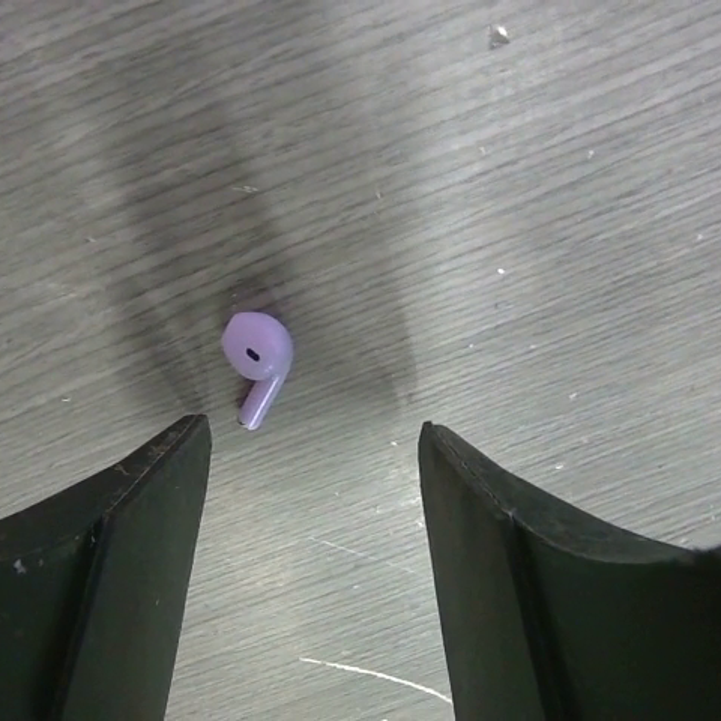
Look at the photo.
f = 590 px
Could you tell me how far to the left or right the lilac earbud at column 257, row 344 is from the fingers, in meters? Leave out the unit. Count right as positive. -0.012
